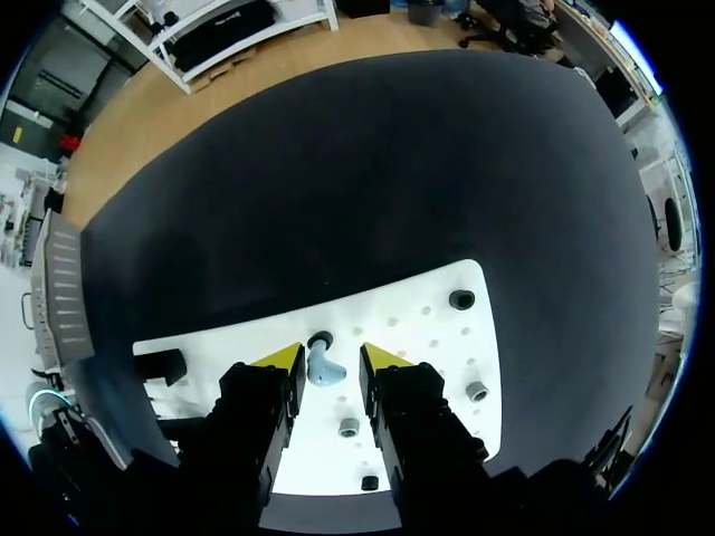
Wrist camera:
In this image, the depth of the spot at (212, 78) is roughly 112.4 centimetres.
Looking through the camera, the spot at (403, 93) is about 14.5 centimetres away.
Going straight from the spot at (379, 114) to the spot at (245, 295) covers 15.7 centimetres.
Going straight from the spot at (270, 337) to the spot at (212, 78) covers 189.6 centimetres.
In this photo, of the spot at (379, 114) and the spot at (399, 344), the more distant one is the spot at (379, 114).
